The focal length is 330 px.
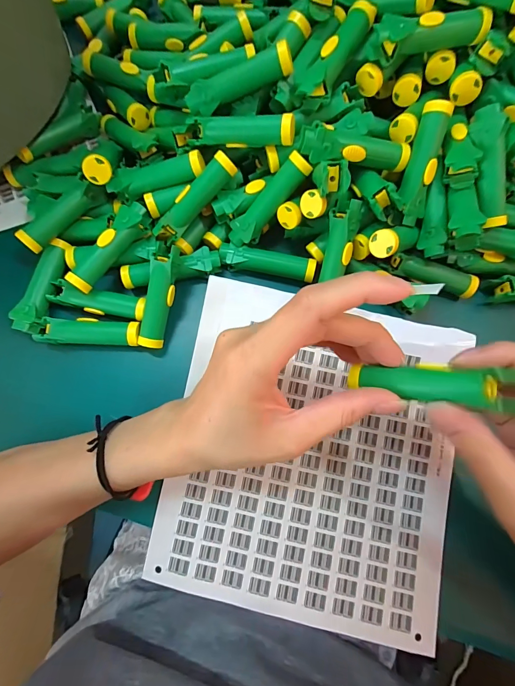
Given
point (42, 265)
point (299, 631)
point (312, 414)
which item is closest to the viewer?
point (312, 414)

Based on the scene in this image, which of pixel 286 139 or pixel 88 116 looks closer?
pixel 286 139

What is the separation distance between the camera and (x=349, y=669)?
0.328 m

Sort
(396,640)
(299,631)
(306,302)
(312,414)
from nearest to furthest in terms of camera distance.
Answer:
(306,302)
(312,414)
(396,640)
(299,631)

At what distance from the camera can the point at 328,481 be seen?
251mm

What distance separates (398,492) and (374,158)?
0.247m

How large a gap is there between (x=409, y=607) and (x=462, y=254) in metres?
0.268

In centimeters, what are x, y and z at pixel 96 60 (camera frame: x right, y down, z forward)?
(-14.1, -24.8, 29.2)

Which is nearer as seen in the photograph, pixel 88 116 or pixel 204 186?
pixel 204 186

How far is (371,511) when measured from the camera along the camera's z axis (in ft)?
0.810

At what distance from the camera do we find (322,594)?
0.772ft

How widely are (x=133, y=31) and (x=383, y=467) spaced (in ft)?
1.394

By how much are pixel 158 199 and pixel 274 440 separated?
0.696ft

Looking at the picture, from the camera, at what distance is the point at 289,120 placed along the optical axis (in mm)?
231

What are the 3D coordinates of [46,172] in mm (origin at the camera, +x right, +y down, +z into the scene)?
(-184, -149, 290)

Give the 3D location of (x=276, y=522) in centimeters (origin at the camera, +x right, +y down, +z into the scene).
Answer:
(1.4, 13.3, 24.6)

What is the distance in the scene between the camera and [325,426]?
173 mm

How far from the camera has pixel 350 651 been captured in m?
0.335

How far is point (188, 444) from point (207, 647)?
0.857ft

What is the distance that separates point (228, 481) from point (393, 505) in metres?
0.124

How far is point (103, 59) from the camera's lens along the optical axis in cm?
29.2

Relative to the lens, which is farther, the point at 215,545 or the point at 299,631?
the point at 299,631

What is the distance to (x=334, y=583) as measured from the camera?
237 mm
